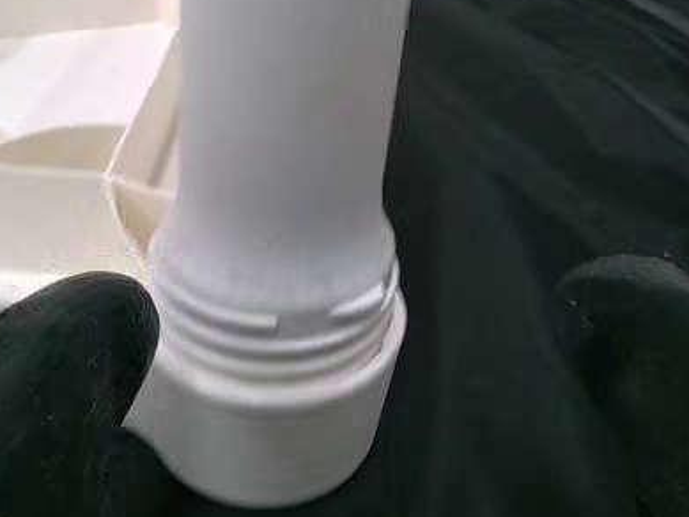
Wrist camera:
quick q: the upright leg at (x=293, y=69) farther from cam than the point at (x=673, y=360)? yes
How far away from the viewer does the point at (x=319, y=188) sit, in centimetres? It's 11.5 centimetres away.
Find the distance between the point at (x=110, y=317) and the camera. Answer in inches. The camera is 3.3 inches from the point at (x=110, y=317).
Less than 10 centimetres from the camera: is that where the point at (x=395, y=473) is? no
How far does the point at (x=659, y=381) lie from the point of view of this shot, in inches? The camera is 3.1 inches from the point at (x=659, y=381).
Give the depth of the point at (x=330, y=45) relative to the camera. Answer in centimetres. I'd estimate 10.1 centimetres.
